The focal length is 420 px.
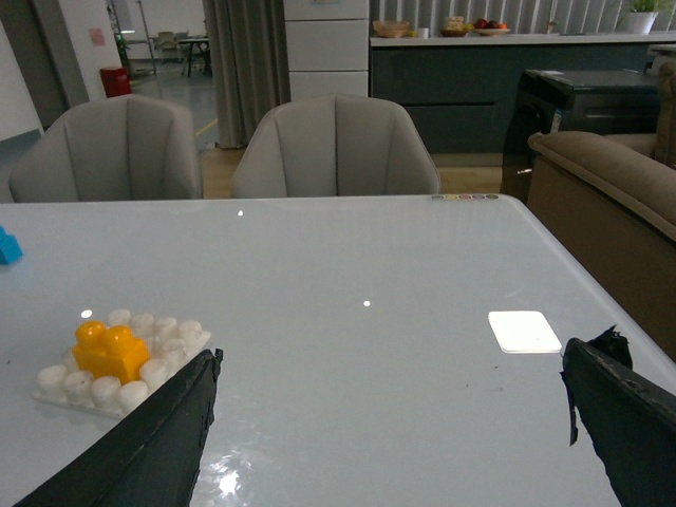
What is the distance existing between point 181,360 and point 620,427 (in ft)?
1.395

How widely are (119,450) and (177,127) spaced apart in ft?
3.540

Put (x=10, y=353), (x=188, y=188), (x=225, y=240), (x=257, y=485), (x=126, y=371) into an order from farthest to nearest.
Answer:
1. (x=188, y=188)
2. (x=225, y=240)
3. (x=10, y=353)
4. (x=126, y=371)
5. (x=257, y=485)

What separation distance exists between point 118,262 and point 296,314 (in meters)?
0.330

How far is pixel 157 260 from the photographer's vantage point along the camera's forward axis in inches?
26.65

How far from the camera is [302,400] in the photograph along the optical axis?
0.421m

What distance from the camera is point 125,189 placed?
1.115m

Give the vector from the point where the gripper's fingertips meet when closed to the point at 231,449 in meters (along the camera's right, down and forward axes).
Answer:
(-0.103, 0.148, 0.272)

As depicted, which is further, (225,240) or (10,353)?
(225,240)

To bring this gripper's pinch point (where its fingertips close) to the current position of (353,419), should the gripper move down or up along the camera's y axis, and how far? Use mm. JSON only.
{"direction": "down", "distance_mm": 131}

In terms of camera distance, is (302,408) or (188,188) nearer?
(302,408)

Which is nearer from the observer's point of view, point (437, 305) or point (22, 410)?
point (22, 410)

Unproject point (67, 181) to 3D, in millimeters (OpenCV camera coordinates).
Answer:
(-706, -202, 1085)

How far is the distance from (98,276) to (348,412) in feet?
1.498

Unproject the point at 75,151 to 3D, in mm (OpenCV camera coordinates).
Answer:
(-680, -277, 1077)

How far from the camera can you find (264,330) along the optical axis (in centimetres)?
51.8

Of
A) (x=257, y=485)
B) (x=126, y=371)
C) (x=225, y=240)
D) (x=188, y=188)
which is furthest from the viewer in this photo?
(x=188, y=188)

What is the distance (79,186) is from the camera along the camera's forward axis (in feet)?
3.627

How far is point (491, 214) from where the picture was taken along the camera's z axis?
800mm

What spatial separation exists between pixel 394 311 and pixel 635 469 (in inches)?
18.61

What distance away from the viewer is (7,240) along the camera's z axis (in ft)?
2.181

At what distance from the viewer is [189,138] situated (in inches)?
40.34

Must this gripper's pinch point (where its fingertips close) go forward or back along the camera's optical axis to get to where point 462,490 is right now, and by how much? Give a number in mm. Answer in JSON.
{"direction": "forward", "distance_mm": 238}

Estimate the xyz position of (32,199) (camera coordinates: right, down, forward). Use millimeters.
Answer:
(-770, -150, 1046)

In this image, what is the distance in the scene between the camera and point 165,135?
103.0cm

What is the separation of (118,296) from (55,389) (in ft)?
0.641

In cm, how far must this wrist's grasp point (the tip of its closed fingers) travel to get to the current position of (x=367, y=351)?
39.4
